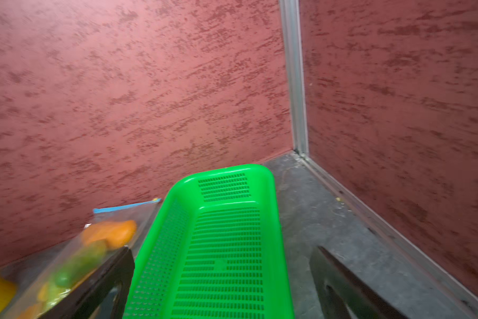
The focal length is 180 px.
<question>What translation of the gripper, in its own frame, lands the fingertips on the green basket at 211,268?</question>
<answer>left 23 mm, down 275 mm, forward 174 mm</answer>
